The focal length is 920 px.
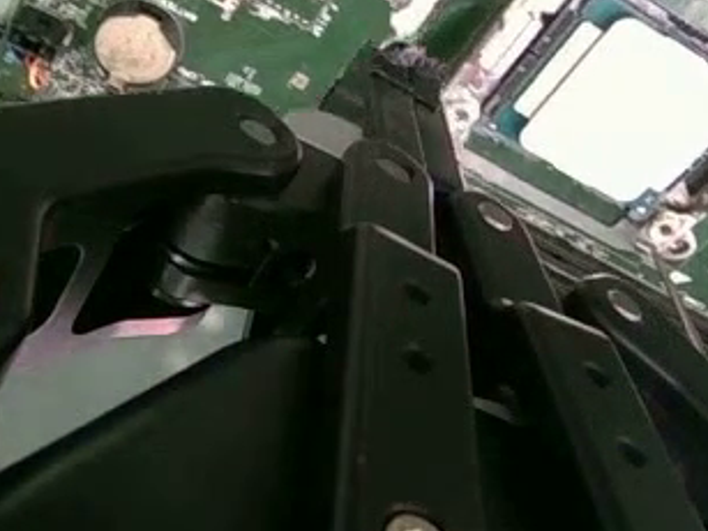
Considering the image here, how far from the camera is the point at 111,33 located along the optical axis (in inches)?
8.53

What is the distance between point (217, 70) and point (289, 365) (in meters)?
0.16

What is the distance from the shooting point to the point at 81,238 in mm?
95

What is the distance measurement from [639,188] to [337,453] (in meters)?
0.19

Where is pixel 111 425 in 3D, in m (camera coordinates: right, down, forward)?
(-0.019, 0.013, 0.073)

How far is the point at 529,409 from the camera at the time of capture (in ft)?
0.31

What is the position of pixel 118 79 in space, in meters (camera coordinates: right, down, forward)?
(-0.060, -0.048, 0.228)

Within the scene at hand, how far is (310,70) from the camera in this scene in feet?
0.76

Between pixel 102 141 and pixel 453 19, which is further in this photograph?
pixel 453 19

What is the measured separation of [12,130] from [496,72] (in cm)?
15.4

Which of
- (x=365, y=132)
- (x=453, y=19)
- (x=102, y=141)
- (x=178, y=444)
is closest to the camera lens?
(x=178, y=444)

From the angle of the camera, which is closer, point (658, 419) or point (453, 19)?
point (658, 419)

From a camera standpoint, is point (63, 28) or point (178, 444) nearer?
point (178, 444)

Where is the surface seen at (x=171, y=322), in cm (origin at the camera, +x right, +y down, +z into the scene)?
(-2.2, 0.7, 10.8)

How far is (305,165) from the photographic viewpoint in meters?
0.12

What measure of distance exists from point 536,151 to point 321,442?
17.3 cm

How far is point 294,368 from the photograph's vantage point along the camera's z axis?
0.288 ft

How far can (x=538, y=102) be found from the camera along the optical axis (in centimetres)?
22.8

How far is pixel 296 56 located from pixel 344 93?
8.0 centimetres

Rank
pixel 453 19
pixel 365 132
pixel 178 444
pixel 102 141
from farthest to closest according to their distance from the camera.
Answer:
1. pixel 453 19
2. pixel 365 132
3. pixel 102 141
4. pixel 178 444

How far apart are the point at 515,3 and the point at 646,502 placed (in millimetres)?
155

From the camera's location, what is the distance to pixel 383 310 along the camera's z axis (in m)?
0.09

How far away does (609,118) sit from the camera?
23.0 centimetres
